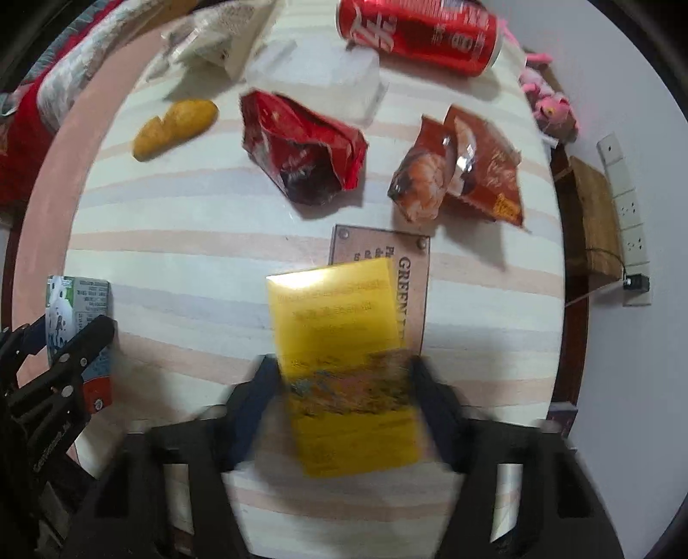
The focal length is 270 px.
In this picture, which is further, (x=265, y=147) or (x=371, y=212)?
(x=371, y=212)

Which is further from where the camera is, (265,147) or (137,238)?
(137,238)

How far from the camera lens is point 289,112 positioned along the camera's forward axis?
0.095m

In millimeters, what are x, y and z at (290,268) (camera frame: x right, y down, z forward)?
(-25, -12, 130)

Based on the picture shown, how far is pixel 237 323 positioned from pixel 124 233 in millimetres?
110

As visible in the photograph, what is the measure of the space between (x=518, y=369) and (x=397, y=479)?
9.5 centimetres

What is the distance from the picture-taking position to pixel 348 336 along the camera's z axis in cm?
11.4

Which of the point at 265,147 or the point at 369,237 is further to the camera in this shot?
the point at 369,237

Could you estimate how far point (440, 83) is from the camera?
0.140m

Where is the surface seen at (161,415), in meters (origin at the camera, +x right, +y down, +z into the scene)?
(-0.111, 0.075, 0.123)

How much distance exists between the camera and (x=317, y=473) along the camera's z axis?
4.30 inches

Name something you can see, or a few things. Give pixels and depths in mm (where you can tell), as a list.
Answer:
- brown card [413,274]: 128 mm
- red can [417,35]
- red wrapper [300,149]: 100 mm
- clear plastic tray [317,81]
- yellow box [348,365]: 113 mm
- brown snack bag [464,171]: 103 mm

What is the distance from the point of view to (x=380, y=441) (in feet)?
0.362

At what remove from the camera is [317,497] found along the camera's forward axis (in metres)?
0.121

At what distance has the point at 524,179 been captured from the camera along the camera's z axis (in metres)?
0.135

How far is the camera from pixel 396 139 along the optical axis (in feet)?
0.446

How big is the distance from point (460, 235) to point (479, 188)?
1.32 inches

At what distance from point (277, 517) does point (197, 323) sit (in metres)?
0.131
